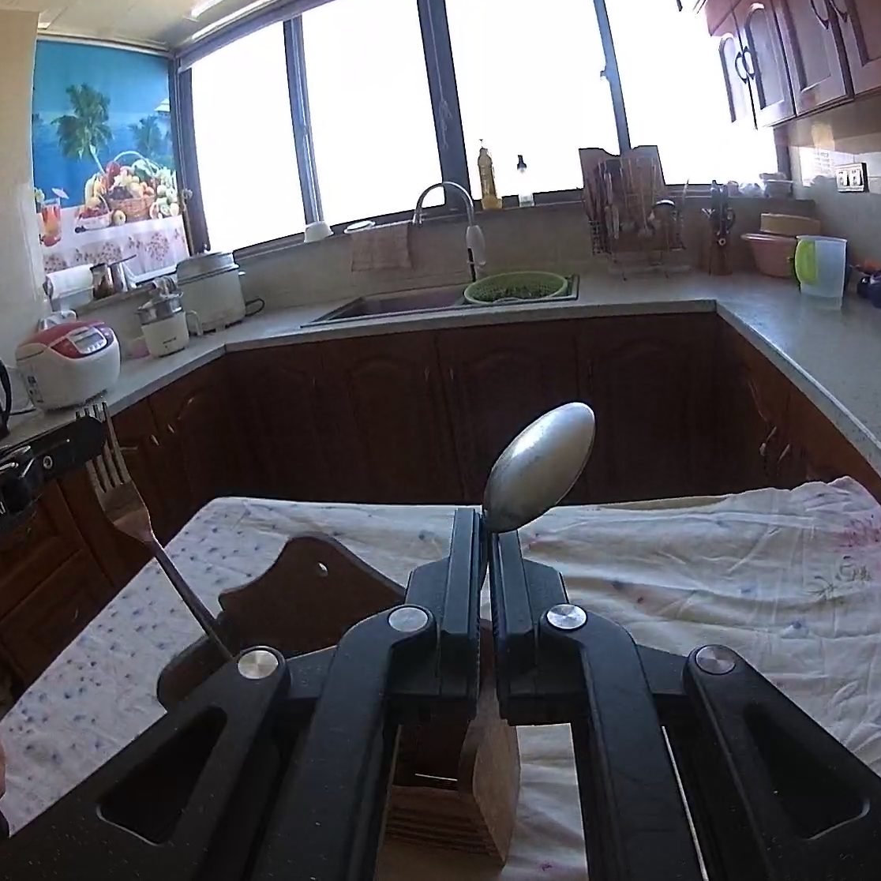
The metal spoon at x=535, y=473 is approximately 2 centimetres in width.
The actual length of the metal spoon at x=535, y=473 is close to 4 centimetres.
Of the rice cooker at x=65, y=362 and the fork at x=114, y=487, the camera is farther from the rice cooker.
